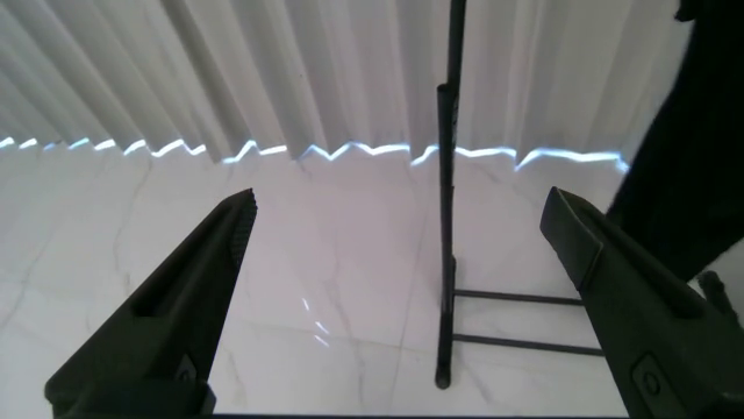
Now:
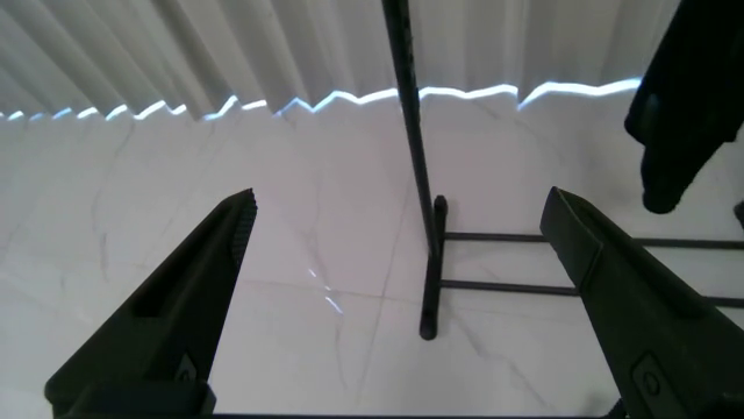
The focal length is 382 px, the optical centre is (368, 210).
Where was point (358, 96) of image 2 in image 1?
[372, 146]
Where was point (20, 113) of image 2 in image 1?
[33, 141]
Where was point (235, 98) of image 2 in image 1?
[253, 143]
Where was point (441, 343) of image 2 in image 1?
[454, 392]
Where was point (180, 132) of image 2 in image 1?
[199, 173]
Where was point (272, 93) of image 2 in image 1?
[293, 139]
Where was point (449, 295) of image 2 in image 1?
[461, 347]
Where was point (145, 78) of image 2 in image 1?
[166, 116]
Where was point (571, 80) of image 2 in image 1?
[561, 146]
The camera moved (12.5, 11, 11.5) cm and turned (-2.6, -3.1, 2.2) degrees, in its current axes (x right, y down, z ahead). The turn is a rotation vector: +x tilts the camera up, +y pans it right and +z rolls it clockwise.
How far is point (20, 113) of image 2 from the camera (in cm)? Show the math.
Match in image 1: (33, 141)
Lens distortion: small
With the camera's turn undone = (33, 141) rotated by (2.6, 3.1, -2.2) degrees = (63, 139)
Shift in x = 63 - 20 = 43 px
Pixels from centre = 63 - 368 = -305 px
Depth = (focal length · move right - pixels from centre · move ahead) / shift = (382 · 12.5 - (-305) · 11.5) / 43 = (4775 - (-3507.5)) / 43 = 8282.5 / 43 = 192.6 cm
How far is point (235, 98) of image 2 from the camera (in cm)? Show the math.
Match in image 1: (253, 143)
Lens distortion: small
With the camera's turn undone = (253, 143) rotated by (2.6, 3.1, -2.2) degrees = (272, 130)
Shift in x = 272 - 235 = 37 px
Pixels from centre = 272 - 368 = -96 px
Depth = (focal length · move right - pixels from centre · move ahead) / shift = (382 · 12.5 - (-96) · 11.5) / 37 = (4775 - (-1104)) / 37 = 5879 / 37 = 158.9 cm
